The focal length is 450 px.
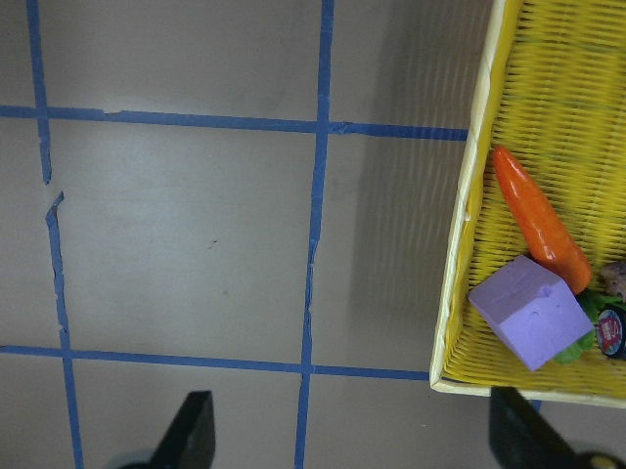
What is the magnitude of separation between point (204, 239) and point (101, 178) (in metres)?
0.11

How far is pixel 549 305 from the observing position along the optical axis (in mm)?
357

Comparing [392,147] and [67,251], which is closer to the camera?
[392,147]

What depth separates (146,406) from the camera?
0.48 meters

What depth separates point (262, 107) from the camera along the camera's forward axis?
387 millimetres

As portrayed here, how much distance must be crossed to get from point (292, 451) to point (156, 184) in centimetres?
31.2

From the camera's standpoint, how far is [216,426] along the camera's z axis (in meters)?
0.48

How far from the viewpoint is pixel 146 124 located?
394 mm

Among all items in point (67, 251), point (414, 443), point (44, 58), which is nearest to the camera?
point (44, 58)

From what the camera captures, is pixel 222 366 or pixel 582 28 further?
pixel 222 366

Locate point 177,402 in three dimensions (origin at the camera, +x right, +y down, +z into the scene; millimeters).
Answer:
(-142, 173, 472)

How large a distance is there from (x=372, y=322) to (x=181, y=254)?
0.19 metres

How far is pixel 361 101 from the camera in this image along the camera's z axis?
383mm

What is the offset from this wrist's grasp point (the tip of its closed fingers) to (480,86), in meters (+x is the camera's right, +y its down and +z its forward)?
(0.103, -0.161, 0.153)

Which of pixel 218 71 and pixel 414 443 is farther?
pixel 414 443

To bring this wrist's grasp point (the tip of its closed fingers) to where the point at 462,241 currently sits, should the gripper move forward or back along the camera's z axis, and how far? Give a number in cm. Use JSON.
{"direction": "forward", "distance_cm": 18.8}

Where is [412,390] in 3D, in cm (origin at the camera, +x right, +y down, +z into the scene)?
(9.9, 15.7, 46.0)

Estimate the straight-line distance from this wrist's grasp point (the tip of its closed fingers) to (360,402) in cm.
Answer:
32.7

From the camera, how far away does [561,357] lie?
0.40 metres

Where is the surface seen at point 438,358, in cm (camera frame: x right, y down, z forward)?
(10.2, 10.0, 37.1)

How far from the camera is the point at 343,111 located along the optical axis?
1.265ft

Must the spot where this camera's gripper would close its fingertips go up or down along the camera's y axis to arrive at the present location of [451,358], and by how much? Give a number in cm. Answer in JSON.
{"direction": "down", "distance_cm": 4.7}

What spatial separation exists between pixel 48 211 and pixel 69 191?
1.17 inches

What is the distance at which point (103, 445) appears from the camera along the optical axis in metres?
0.49

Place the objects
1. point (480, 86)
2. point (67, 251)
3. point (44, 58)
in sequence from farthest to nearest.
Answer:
point (67, 251)
point (44, 58)
point (480, 86)

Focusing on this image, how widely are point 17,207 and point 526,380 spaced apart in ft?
1.58

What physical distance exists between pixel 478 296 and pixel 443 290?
0.06 m
